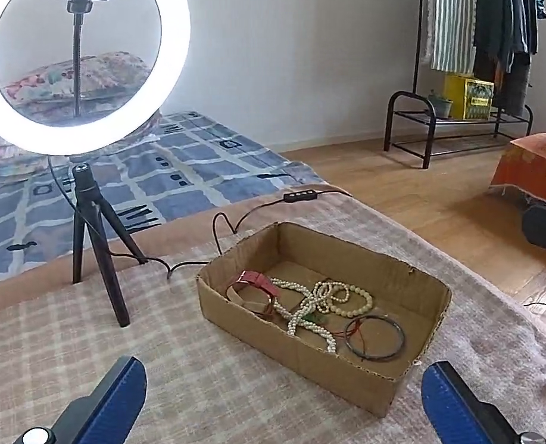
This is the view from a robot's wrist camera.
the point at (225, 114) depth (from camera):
1766 mm
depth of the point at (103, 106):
367 mm
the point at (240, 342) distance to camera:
396 mm
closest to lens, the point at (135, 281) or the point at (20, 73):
the point at (135, 281)
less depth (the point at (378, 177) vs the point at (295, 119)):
the point at (378, 177)
